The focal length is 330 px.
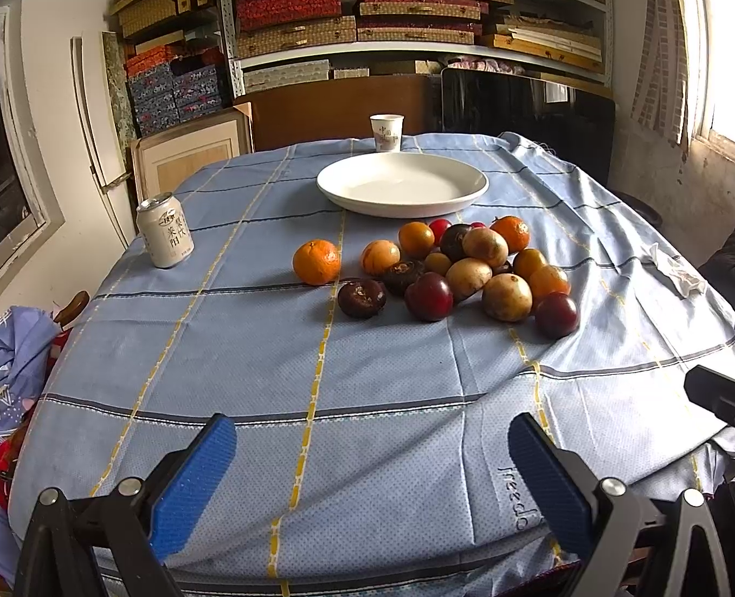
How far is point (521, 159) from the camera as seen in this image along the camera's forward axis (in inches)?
25.64

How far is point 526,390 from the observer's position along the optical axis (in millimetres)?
192

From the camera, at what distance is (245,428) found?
201 mm

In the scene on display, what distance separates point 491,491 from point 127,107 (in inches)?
78.51

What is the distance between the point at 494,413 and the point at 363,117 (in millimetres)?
1474

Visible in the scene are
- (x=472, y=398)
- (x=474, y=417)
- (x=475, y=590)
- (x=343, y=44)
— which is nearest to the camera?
(x=475, y=590)

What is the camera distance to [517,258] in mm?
312

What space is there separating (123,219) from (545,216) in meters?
1.741

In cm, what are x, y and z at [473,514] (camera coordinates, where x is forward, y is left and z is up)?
(13.4, -5.3, -10.6)

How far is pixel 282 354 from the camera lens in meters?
0.259

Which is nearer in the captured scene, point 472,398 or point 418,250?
point 472,398

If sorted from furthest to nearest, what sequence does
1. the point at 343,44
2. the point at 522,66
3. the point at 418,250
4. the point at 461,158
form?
the point at 522,66, the point at 343,44, the point at 461,158, the point at 418,250

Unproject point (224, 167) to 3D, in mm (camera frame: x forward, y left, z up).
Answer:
(724, 349, 328)

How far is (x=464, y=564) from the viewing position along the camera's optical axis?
0.124 meters

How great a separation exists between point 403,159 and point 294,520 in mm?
578

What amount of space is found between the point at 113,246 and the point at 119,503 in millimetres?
1692

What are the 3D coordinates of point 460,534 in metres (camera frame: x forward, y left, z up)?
(0.126, -0.045, -0.112)

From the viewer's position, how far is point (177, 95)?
1235 mm

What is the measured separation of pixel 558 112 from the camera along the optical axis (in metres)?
1.242

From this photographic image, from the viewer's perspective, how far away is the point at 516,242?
306 millimetres

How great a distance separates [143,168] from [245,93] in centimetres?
60.7

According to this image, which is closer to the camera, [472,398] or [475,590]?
[475,590]

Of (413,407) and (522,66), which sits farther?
(522,66)
